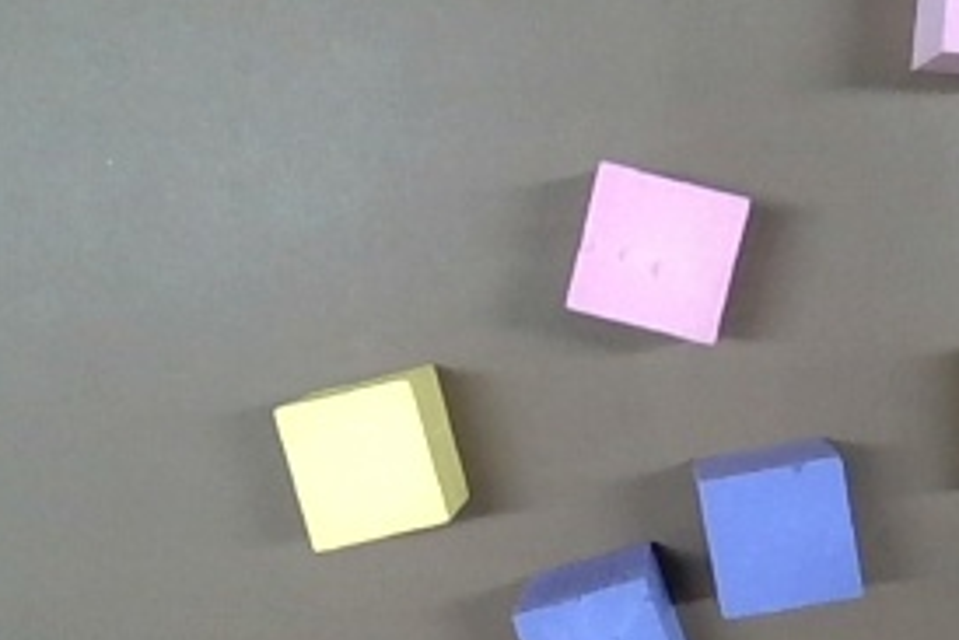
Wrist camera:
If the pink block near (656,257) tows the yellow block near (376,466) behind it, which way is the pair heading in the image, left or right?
right
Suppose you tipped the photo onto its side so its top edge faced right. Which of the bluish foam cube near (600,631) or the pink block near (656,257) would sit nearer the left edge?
the bluish foam cube
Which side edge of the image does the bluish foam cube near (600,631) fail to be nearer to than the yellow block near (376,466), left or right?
left
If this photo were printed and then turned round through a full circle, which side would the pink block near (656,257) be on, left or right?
right
